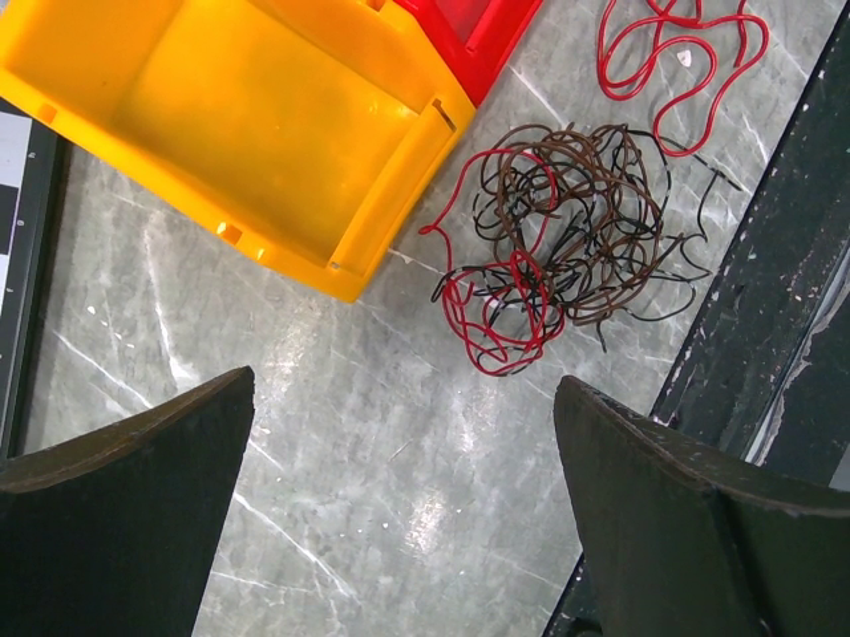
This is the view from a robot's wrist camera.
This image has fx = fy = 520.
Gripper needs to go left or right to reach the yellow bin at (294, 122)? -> left
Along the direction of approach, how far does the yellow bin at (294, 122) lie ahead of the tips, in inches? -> ~7.4 inches
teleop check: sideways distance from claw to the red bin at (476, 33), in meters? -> 0.029 meters to the right
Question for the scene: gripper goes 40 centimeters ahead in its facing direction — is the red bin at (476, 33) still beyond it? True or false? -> false
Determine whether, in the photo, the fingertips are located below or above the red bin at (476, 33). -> below
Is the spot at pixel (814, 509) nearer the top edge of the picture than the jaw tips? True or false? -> false
